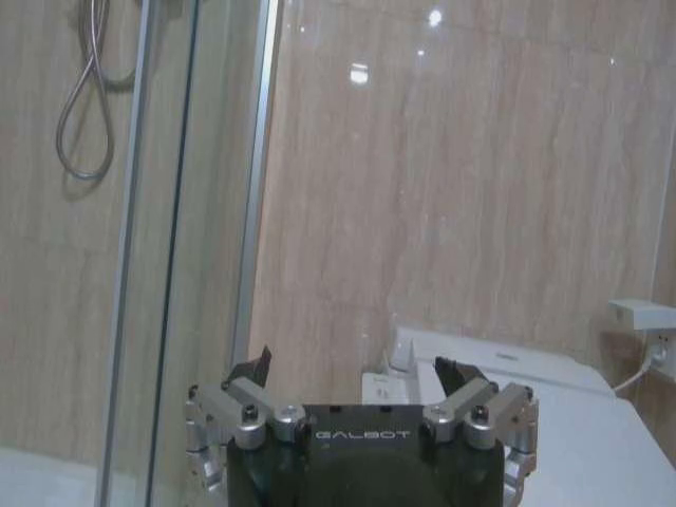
i need the depth for the point at (45, 179)
34.7 inches.
How far off is the point at (554, 220) from whoever took this picture?
35.3 inches.
How far apart are the point at (554, 220) and the point at (45, 179) in real space, point to point?
52.1 inches.
